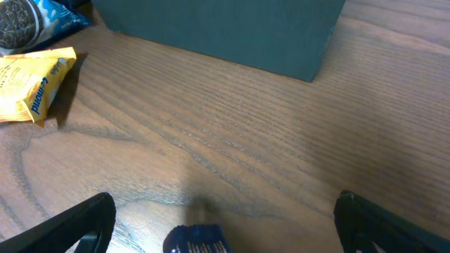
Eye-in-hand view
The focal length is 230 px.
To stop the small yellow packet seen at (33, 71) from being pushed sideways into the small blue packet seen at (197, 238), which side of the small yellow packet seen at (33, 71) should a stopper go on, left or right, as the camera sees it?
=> right
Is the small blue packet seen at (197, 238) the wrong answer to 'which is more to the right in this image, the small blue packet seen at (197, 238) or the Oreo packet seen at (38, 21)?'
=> no
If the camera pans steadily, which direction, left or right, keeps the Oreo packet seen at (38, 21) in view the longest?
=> left
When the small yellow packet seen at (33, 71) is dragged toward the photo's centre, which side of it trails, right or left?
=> left
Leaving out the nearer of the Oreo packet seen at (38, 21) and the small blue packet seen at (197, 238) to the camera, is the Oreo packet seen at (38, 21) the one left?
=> yes
